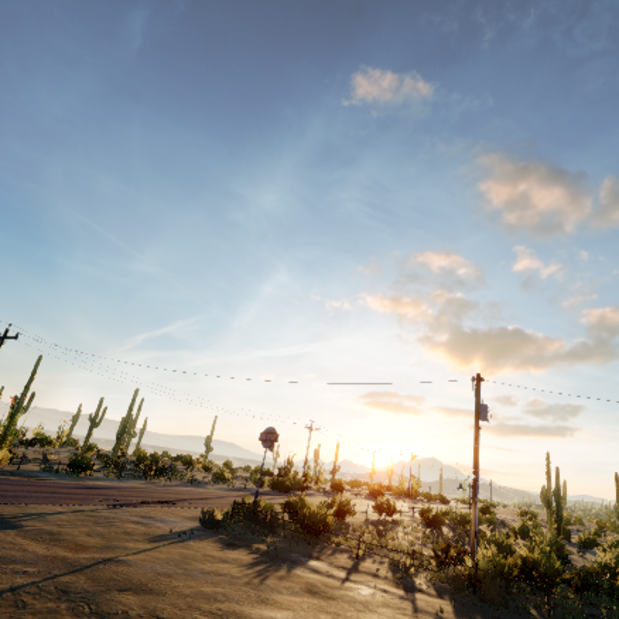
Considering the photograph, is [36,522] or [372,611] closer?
[372,611]

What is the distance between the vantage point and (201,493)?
115 ft

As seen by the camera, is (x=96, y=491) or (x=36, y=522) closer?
(x=36, y=522)

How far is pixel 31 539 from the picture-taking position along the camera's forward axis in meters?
14.5

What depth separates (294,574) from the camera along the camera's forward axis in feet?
50.3

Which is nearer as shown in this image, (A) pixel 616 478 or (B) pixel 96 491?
(B) pixel 96 491

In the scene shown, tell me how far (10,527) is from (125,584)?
623cm

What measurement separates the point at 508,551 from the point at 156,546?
62.3 feet

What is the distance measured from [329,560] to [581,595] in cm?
1078

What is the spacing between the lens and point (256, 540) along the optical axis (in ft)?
67.0

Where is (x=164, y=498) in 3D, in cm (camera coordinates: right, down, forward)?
(-838, 1120, 2869)

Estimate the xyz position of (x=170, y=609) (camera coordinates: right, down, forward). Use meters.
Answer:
(-2.85, 6.34, 10.37)

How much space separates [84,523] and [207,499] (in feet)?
48.1

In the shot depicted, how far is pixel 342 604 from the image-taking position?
1310 centimetres

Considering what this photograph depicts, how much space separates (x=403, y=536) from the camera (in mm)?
28334

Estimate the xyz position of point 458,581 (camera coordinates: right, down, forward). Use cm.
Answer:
(561, 999, 1708)

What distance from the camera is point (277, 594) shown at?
13007 millimetres

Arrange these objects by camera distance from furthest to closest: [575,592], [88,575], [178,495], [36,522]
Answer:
[178,495], [575,592], [36,522], [88,575]

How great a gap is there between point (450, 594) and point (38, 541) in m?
13.4

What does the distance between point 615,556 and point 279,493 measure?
33.1m

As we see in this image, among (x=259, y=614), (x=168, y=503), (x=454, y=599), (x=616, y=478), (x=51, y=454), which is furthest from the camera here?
(x=616, y=478)

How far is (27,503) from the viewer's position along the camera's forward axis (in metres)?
19.2

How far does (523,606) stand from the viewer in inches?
618
